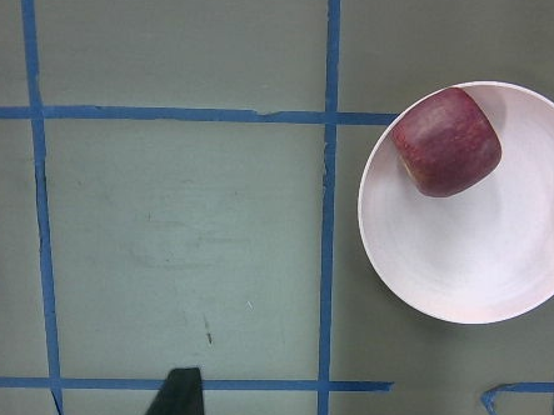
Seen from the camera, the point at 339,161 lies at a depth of 48.3 cm.
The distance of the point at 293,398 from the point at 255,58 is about 29.3 cm.
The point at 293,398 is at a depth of 51.7 cm.
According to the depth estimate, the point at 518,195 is 47.2 cm from the camera.
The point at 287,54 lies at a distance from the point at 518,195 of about 22.2 cm.
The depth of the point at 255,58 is 47.5 cm.
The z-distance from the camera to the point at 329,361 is 50.9 cm.
